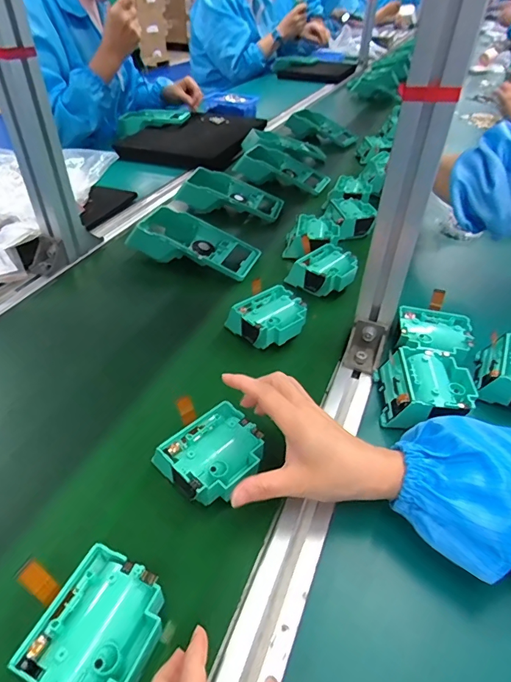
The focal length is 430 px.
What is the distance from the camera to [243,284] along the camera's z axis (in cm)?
60.4

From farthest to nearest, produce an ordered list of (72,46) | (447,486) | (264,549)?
(72,46) > (264,549) > (447,486)

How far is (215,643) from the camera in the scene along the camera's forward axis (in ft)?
0.92

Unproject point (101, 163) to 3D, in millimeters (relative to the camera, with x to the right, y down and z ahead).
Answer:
(-264, -304, 724)

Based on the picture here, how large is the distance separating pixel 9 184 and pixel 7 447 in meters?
0.46

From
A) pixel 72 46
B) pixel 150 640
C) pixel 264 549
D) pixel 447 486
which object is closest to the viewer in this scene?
pixel 150 640

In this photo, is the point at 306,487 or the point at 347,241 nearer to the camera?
the point at 306,487

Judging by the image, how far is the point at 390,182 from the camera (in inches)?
15.06

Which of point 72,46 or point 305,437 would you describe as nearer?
point 305,437

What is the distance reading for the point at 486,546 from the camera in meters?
0.28

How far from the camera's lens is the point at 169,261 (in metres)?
0.62

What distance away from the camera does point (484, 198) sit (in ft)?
1.64

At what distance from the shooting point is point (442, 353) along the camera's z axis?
16.67 inches

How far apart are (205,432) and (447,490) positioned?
0.19 meters

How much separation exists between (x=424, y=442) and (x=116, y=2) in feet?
3.43

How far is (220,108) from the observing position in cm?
120.3

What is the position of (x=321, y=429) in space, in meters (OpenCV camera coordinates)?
(0.049, 0.066, 0.320)

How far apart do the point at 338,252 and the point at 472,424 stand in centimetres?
31.5

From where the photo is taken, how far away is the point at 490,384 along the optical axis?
41.2 cm

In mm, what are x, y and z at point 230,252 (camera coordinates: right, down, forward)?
(-37, -130, 622)

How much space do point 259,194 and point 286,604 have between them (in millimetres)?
660

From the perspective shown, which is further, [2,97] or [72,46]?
[72,46]

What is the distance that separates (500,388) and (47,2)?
3.768ft
